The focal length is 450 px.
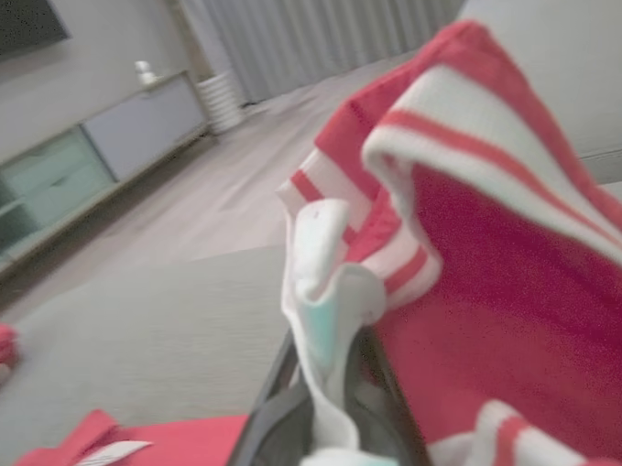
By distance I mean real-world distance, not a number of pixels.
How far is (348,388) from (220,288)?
0.317 m

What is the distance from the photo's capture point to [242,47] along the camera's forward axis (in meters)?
3.930

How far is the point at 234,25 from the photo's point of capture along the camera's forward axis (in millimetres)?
3858

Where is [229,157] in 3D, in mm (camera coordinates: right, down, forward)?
(-457, -416, 2640)

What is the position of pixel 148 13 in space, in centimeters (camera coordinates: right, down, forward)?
(-108.3, -146.1, 324.7)

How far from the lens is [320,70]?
3.795 metres

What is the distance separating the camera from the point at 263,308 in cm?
31.8

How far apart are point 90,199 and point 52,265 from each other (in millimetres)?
363

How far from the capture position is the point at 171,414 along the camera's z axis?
0.252 m

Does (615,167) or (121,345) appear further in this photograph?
(615,167)

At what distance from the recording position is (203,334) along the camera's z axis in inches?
12.48

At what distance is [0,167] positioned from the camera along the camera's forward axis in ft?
6.318

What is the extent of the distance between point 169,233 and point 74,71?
1.414 meters

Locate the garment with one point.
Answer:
(564,366)

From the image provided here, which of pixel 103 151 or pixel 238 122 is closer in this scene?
pixel 103 151

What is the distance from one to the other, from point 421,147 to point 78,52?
3.116m

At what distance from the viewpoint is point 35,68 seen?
2.475 m

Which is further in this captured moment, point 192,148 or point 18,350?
point 192,148
